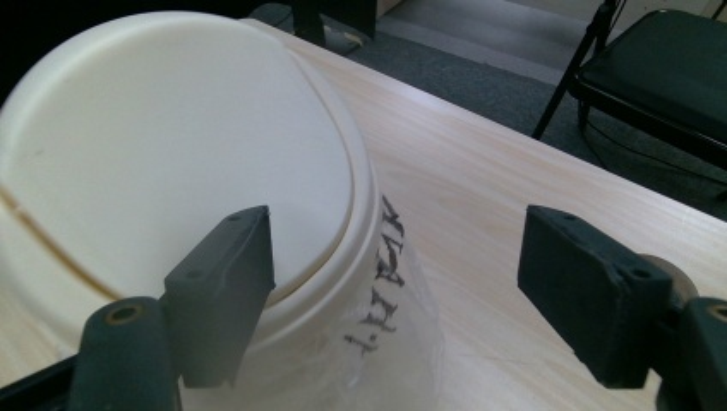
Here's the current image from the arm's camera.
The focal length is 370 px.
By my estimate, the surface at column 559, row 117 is 132.3 cm from the camera.
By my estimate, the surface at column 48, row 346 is 25.7 cm from the camera.
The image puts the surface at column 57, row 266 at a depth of 9.8 cm.
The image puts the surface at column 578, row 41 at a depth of 159.7 cm.
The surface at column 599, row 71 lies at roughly 78.3 cm from the camera.
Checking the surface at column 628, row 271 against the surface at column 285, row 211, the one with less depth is the surface at column 628, row 271.
